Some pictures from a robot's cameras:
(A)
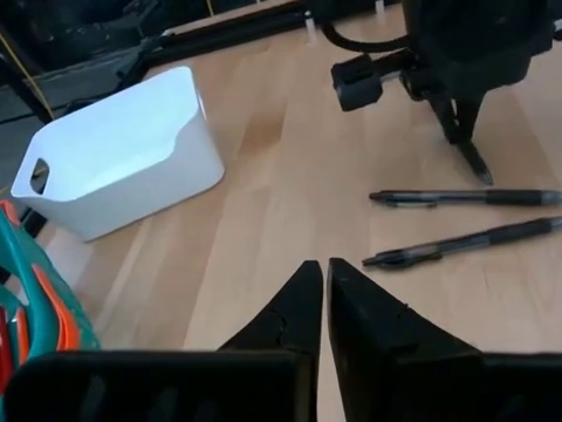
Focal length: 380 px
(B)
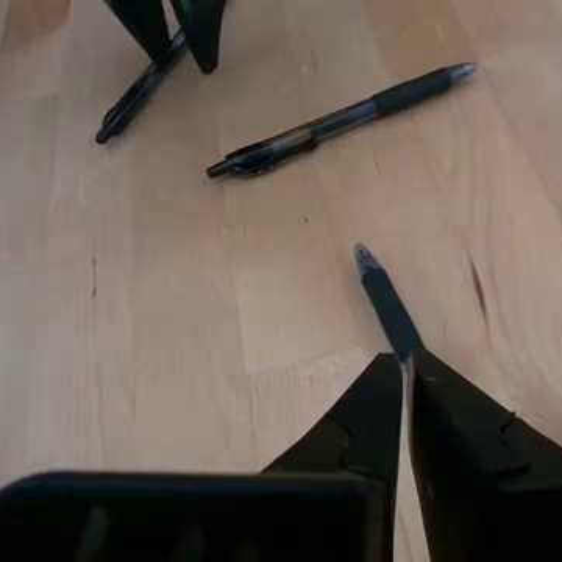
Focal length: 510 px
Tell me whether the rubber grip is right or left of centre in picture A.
right
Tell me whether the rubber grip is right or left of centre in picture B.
right
